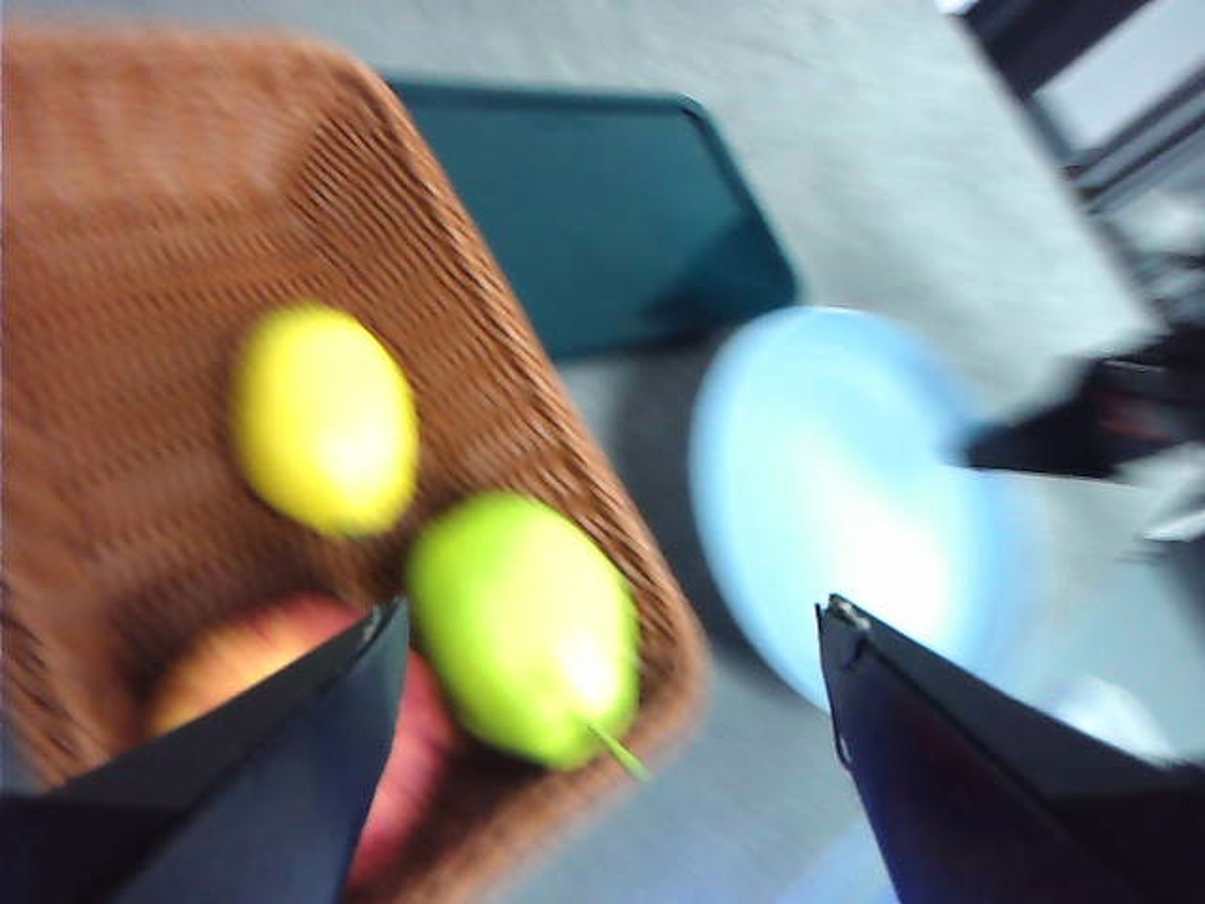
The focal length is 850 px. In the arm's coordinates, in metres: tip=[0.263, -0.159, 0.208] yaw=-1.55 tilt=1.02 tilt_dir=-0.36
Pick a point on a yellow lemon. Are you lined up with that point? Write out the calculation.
Yellow lemon: pixel (324, 417)
Spot straight below the gripper: (298, 814)
Offset right in the image ≈ -0.027 m, ignoring height (the point only appears right of the landing spot because of the viewpoint)
Offset up in the image ≈ 0.110 m
Image right, in the arm's axes = (cos(yaw), sin(yaw)) = (cos(-1.55), sin(-1.55)) = (0.021, -1.000)
Image up, in the arm's axes = (-sin(yaw), cos(yaw)) = (1.000, 0.021)
Move = offset right × image right + offset up × image up = -0.027 × (0.021, -1.000) + 0.110 × (1.000, 0.021) = (0.109, 0.029) m
New position = tip + move = (0.263, -0.159) + (0.109, 0.029) = (0.372, -0.130) m
Distance to move = √(0.109² + 0.029²) = 0.113 m
Lined up (within 0.02 m)? 0.113 ≥ 0.02, so no
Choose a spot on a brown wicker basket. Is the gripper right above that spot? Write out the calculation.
Brown wicker basket: pixel (113, 225)
Spot straight below the gripper: (298, 814)
Offset right in the image ≈ -0.107 m
Offset up in the image ≈ 0.193 m
Image right, in the arm's axes = (cos(yaw), sin(yaw)) = (cos(-1.55), sin(-1.55)) = (0.021, -1.000)
Image up, in the arm's axes = (-sin(yaw), cos(yaw)) = (1.000, 0.021)
Move = offset right × image right + offset up × image up = -0.107 × (0.021, -1.000) + 0.193 × (1.000, 0.021) = (0.191, 0.111) m
New position = tip + move = (0.263, -0.159) + (0.191, 0.111) = (0.454, -0.048) m
Distance to move = √(0.191² + 0.111²) = 0.221 m
Lined up (within 0.02 m)? 0.221 ≥ 0.02, so no
